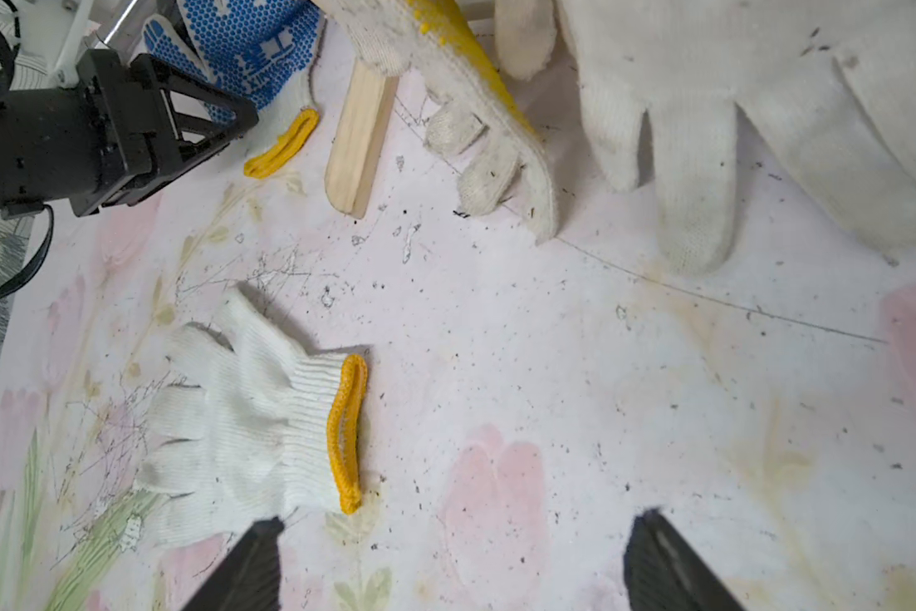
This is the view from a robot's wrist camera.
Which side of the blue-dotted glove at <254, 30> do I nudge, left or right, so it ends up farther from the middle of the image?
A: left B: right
B: right
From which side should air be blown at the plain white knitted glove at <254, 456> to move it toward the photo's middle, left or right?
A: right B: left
B: left
